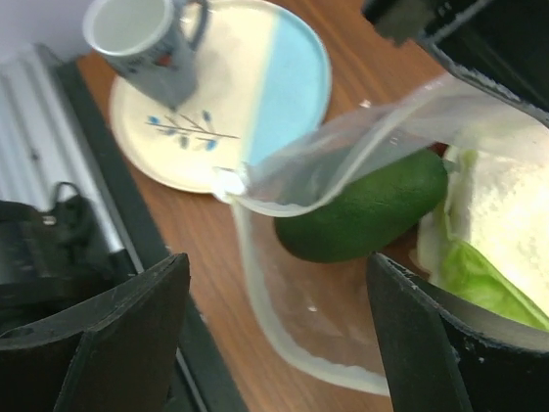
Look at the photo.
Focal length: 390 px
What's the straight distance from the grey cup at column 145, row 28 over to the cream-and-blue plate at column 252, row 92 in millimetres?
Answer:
approx. 105 mm
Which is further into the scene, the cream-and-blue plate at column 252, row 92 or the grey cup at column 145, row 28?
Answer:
the cream-and-blue plate
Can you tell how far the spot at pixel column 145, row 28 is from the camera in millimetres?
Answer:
approx. 302 mm
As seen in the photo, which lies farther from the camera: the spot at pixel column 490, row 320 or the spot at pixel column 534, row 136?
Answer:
the spot at pixel column 534, row 136
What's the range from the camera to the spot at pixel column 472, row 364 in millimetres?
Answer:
approx. 67 mm
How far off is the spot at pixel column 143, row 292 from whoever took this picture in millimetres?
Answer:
approx. 102 mm
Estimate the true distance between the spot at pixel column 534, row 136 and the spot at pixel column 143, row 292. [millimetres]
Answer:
approx. 186 mm
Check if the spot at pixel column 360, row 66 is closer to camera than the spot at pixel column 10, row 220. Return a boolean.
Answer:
false
